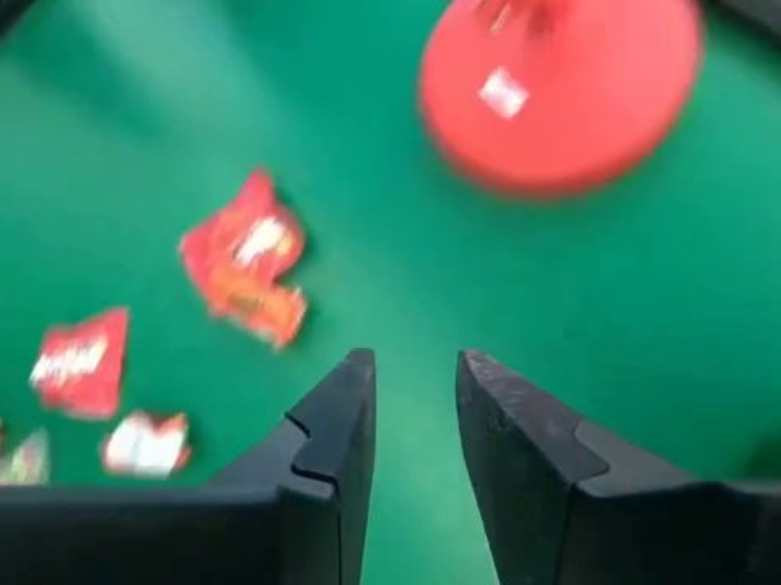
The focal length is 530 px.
Along the approach axis, how far is the red packet at (78, 368) ahead of the jaws? (in cm) No need to be exact. Reply in plain English. About 23 cm along the axis.
Give the lateral move that would center the gripper on the red packet at (78, 368). (in cm) No need to be exact. Reply in plain English. My estimate is 22 cm left.
